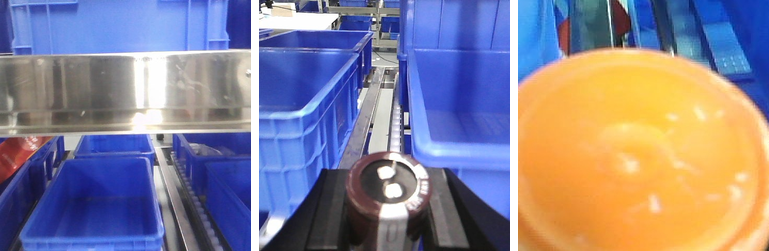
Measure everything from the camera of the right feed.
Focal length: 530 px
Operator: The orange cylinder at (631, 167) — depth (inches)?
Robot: 3.1
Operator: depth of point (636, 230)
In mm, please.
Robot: 73
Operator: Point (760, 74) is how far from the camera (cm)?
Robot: 40.1
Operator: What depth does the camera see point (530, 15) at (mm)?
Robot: 180
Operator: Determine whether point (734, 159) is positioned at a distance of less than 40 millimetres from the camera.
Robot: No.
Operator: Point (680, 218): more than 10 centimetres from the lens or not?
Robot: No.
